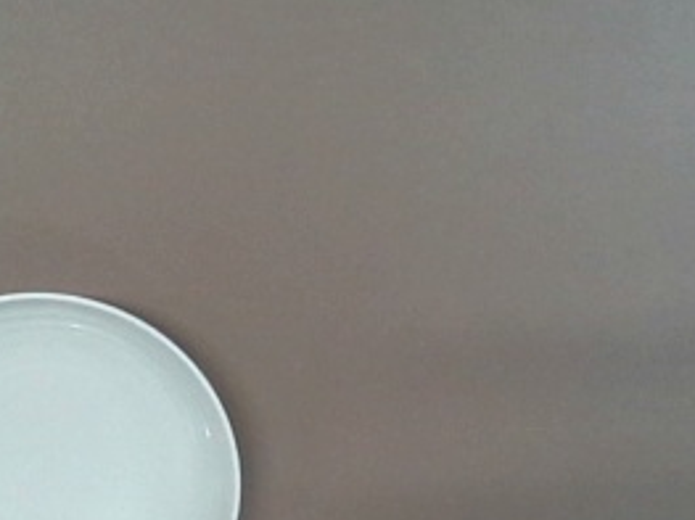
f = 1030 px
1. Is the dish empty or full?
The part of the dish in view is empty.
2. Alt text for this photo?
A pale round dish partly in view on a plain brownish-grey surface.
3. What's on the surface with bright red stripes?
The surface has no red stripes; it's a plain brownish-grey, with a pale dish on it.
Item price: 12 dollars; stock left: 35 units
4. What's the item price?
The item price is 12 dollars.
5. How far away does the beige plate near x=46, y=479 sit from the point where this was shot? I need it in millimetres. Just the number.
507
